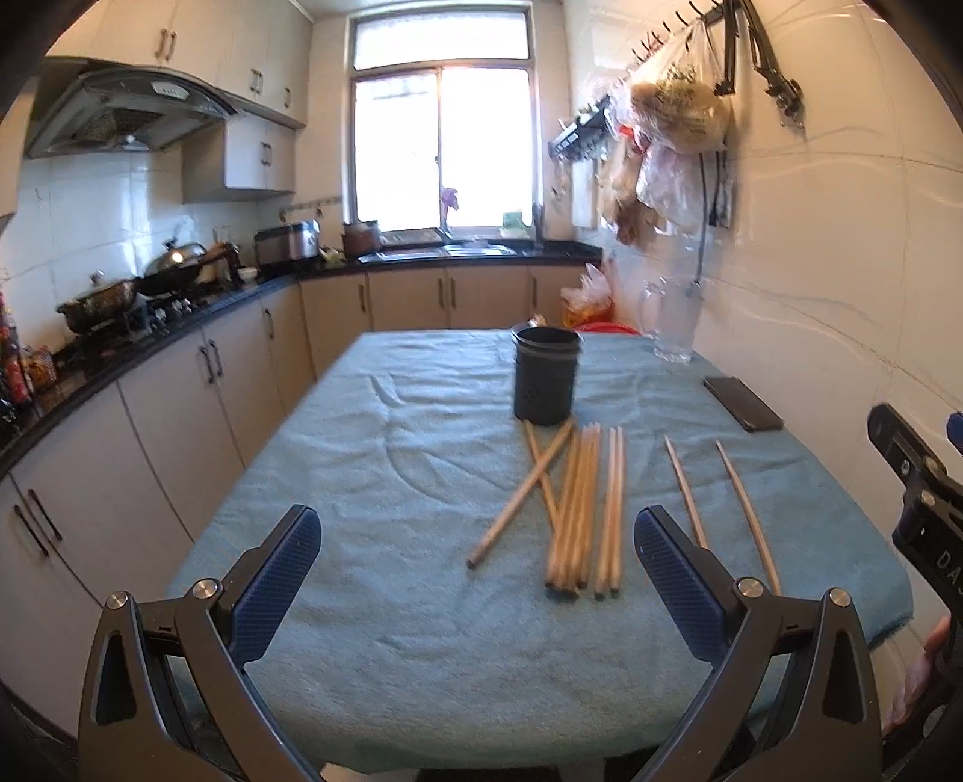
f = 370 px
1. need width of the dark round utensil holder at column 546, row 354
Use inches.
2.7 inches.
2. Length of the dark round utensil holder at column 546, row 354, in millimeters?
125 millimeters.
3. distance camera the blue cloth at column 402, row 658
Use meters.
0.180 meters.
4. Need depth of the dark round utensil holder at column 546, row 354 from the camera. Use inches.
15.5 inches.
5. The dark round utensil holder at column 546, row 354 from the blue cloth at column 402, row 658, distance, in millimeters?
320 millimeters.
